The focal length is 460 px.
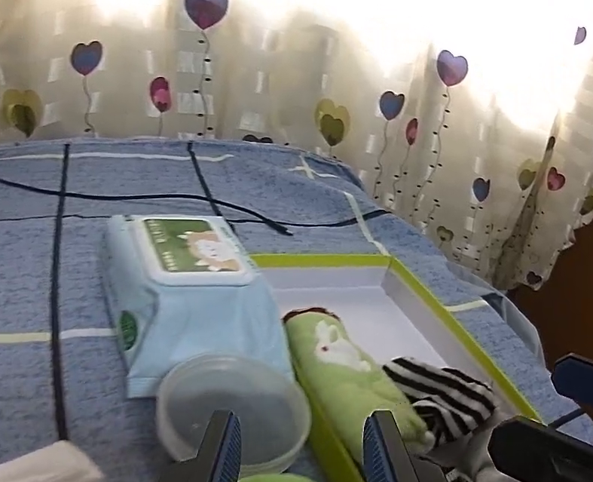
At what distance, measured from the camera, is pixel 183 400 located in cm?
19.4

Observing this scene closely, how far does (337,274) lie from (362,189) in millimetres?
275

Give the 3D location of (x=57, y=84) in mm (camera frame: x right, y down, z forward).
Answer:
(-306, -212, 522)

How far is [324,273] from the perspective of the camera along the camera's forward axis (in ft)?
1.32

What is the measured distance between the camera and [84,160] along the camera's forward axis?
20.44 inches

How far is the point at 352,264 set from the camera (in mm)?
411

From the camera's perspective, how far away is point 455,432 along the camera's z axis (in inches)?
9.61

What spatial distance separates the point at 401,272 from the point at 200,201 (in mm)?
235

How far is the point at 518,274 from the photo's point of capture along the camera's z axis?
101.2 cm

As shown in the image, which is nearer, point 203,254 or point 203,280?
point 203,280

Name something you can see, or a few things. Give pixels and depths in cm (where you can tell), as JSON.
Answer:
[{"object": "black cable", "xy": [121, 198]}, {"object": "clear round container", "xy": [270, 409]}, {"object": "green sock", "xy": [346, 375], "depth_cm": 25.0}]

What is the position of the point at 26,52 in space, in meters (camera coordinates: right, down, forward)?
(-0.333, -0.248, 0.476)

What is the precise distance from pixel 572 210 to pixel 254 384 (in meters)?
0.91

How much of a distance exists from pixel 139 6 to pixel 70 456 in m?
0.54

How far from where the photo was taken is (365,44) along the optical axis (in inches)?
26.01

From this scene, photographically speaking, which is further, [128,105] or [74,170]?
[128,105]

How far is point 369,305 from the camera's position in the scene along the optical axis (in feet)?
1.32

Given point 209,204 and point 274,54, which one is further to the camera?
point 274,54
